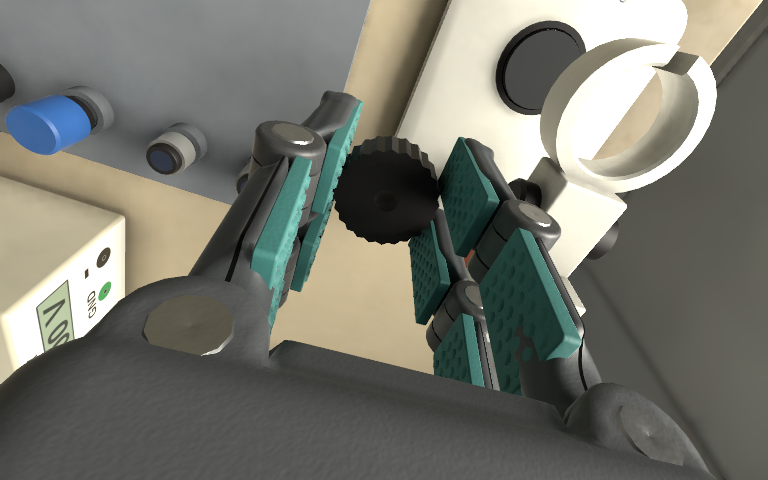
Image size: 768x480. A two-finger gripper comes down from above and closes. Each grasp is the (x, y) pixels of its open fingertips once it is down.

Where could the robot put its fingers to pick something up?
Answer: [[32, 82], [89, 152]]

